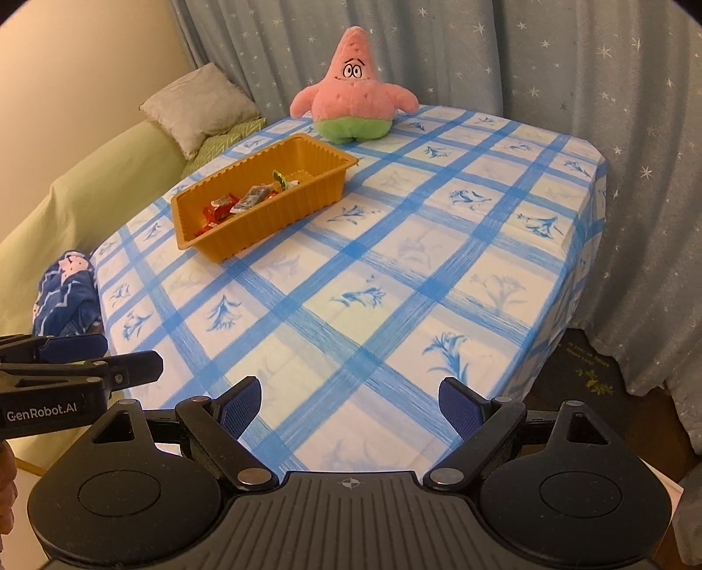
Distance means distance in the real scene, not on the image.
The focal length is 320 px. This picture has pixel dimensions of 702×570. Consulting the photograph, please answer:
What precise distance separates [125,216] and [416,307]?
1.468 metres

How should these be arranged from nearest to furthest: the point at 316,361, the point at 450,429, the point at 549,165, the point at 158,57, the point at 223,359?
the point at 450,429
the point at 316,361
the point at 223,359
the point at 549,165
the point at 158,57

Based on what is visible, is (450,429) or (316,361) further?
(316,361)

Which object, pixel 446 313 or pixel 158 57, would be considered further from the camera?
pixel 158 57

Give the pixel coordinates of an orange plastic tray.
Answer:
(315, 151)

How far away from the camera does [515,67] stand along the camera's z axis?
55.5cm

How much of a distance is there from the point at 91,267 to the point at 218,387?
1107mm

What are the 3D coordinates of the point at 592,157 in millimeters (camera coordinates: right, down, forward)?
(469, -284, 461)

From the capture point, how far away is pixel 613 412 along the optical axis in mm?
795

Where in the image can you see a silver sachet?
[254, 196]

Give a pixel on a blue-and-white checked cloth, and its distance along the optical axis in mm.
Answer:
[395, 272], 364 mm

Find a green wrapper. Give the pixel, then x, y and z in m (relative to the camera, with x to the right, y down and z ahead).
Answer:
(279, 178), at (-0.118, -0.209, 0.510)

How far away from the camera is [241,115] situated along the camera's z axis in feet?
4.182

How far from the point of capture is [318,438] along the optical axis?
0.255 meters

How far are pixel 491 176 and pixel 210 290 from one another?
44.9 centimetres

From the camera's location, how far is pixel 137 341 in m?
0.377

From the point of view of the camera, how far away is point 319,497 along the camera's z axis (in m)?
0.052

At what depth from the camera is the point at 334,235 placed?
43.1cm

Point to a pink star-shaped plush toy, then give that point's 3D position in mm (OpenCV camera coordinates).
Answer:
(353, 97), at (5, -382, 521)

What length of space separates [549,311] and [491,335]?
7.4cm

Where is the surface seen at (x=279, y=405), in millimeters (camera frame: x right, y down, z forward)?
(-65, 92, 284)

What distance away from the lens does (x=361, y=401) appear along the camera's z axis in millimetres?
271
